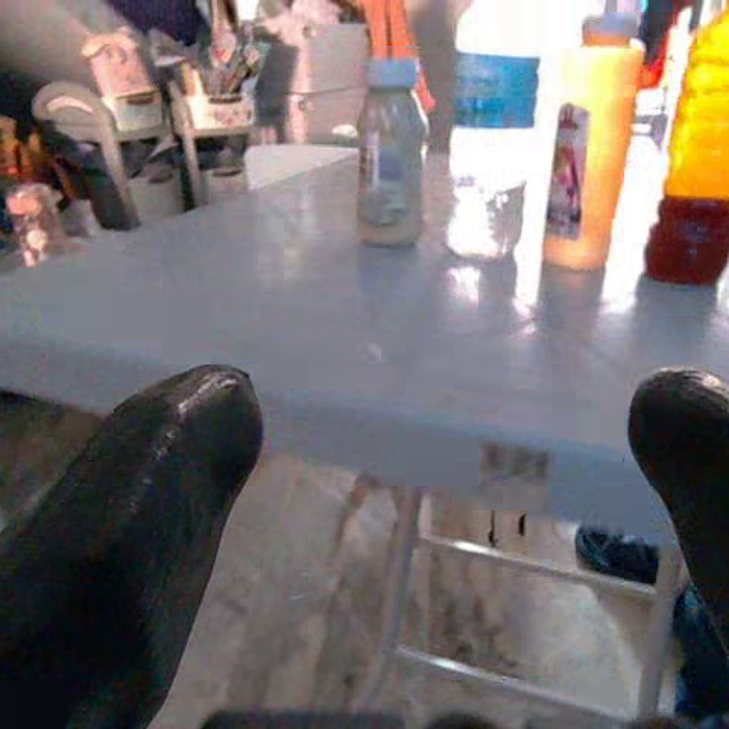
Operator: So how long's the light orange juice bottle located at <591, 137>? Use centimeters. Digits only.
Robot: 14.9
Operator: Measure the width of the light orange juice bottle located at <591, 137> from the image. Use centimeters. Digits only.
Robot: 4.8
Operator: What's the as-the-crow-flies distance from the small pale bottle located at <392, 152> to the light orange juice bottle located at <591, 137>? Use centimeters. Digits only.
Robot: 14.1
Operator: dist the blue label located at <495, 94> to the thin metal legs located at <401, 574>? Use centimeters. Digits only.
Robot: 65.6
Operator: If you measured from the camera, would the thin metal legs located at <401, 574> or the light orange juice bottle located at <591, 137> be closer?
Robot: light orange juice bottle
